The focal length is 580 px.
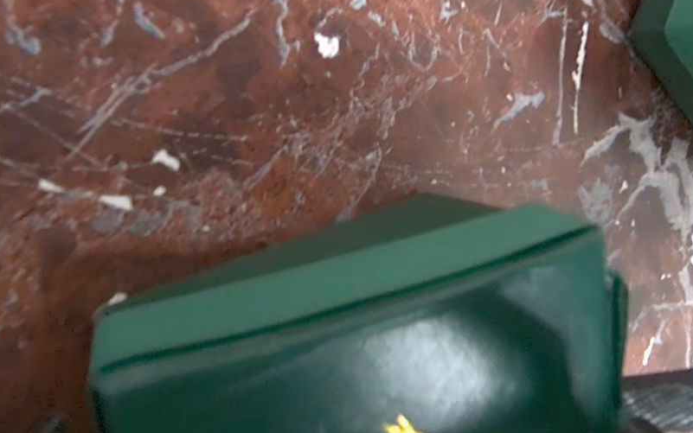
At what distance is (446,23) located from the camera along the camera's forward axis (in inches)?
5.70

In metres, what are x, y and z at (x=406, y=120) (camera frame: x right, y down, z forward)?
(0.015, -0.023, 0.142)

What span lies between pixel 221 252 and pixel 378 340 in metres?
0.043

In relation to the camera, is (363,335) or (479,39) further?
(479,39)

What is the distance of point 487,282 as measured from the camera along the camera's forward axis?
0.320ft

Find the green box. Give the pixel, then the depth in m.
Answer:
(349, 415), 0.093 m

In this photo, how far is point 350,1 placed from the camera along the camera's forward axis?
12.8 cm

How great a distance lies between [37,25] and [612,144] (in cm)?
17.2

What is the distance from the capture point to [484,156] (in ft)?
0.524

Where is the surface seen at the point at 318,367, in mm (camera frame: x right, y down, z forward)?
(-4, 20, 90)

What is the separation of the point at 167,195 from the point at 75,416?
0.040 meters

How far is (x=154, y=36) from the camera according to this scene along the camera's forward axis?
4.17 inches

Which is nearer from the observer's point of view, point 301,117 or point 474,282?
point 474,282

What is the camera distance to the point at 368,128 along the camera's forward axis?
136mm

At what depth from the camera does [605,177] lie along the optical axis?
0.192 metres

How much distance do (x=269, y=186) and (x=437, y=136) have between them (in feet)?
0.159

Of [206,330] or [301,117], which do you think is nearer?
[206,330]

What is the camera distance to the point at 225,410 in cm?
8.7
